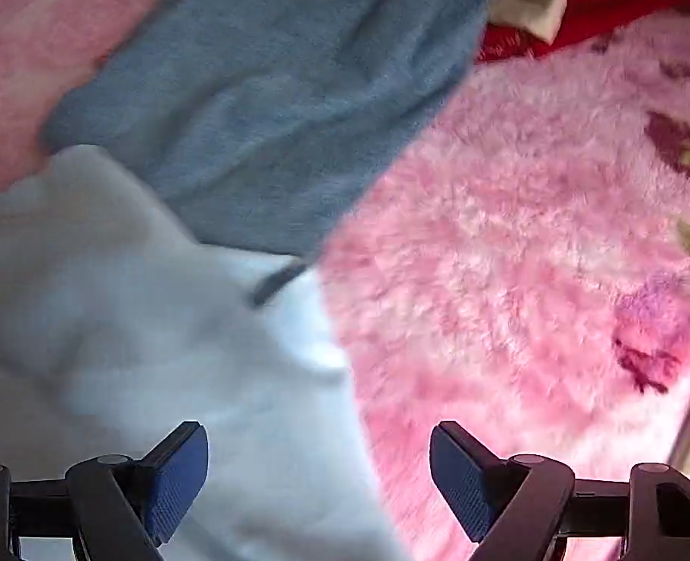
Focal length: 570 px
The camera depth at the spot at pixel column 281, row 6 is 27.8 centimetres.
The camera depth at the spot at pixel column 245, row 267 is 23.9 centimetres.
The camera depth at the spot at pixel column 580, row 235 is 26.0 centimetres.
The camera depth at the spot at pixel column 440, row 0 is 25.3 centimetres.
The camera depth at the spot at pixel column 214, row 130 is 27.7 centimetres.
The camera depth at the spot at pixel column 680, row 356 is 22.7 centimetres.
From the viewpoint of this photo, the spot at pixel column 577, row 320 is 24.2 centimetres away.
The vector from the spot at pixel column 440, row 0 to the spot at pixel column 214, row 130 has a length of 13.2 centimetres.
